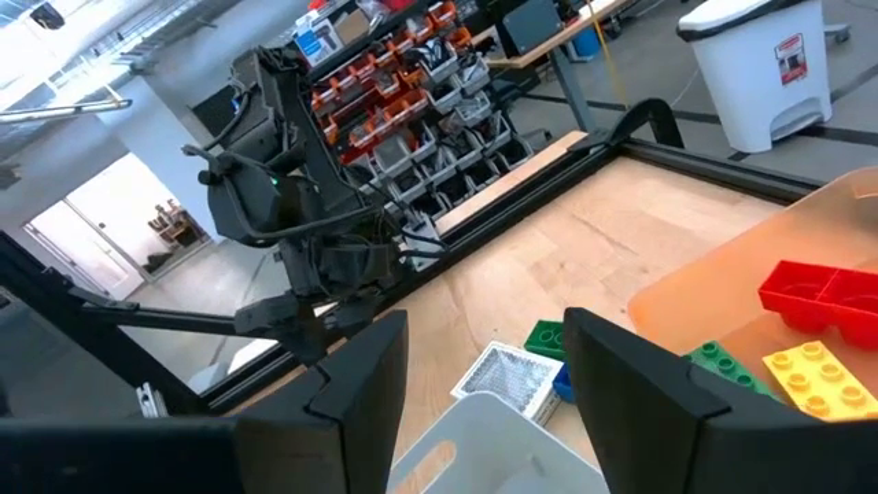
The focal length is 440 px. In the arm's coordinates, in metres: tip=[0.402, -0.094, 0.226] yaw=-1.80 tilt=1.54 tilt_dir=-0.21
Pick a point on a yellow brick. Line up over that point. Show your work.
Yellow brick: at (827, 393)
Where the gripper would land: below the image
Offset right in the image ≈ 0.115 m
Offset up in the image ≈ 0.094 m
Image right, in the arm's axes = (cos(yaw), sin(yaw)) = (cos(-1.80), sin(-1.80)) = (-0.227, -0.974)
Image up, in the arm's axes = (-sin(yaw), cos(yaw)) = (0.974, -0.227)
Move = offset right · image right + offset up · image up = 0.115 · (-0.227, -0.974) + 0.094 · (0.974, -0.227) = (0.065, -0.133) m
Target = tip + move = (0.402, -0.094) + (0.065, -0.133) = (0.467, -0.227) m
Length of the move = √(0.065² + (-0.133)²) = 0.148 m
Lined up to begin with (within 0.02 m)? 0.148 ≥ 0.02, so no
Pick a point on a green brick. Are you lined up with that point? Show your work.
Green brick: at (543, 340)
Where the gripper would land: below the image
Offset right in the image ≈ -0.017 m
Offset up in the image ≈ 0.229 m
Image right, in the arm's axes = (cos(yaw), sin(yaw)) = (cos(-1.80), sin(-1.80)) = (-0.227, -0.974)
Image up, in the arm's axes = (-sin(yaw), cos(yaw)) = (0.974, -0.227)
Move = offset right · image right + offset up · image up = -0.017 · (-0.227, -0.974) + 0.229 · (0.974, -0.227) = (0.227, -0.035) m
Target = tip + move = (0.402, -0.094) + (0.227, -0.035) = (0.629, -0.129) m
Length of the move = √(0.227² + (-0.035)²) = 0.230 m
Lined up (within 0.02 m)? 0.230 ≥ 0.02, so no
